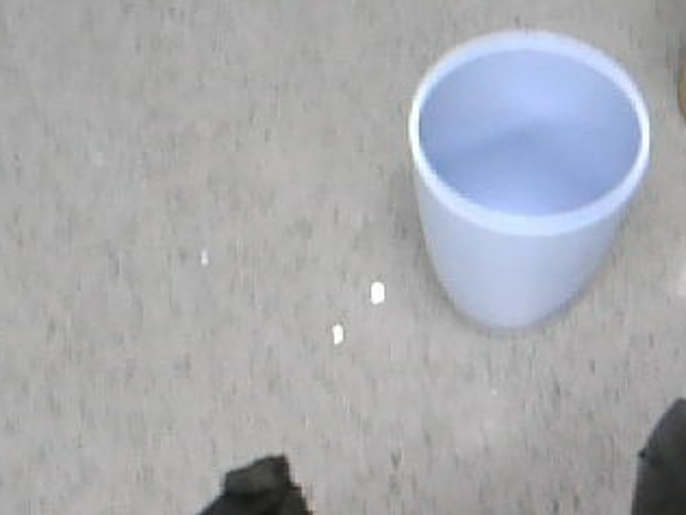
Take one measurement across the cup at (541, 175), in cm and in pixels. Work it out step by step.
Real span ≈ 7.3 cm
Edges: (417, 192), (645, 162)
Span in the image = √((645 - 417)² + (192 - 162)²) = 230 px
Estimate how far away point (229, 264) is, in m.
0.434
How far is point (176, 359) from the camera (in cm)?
41.4
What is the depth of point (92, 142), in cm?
45.9
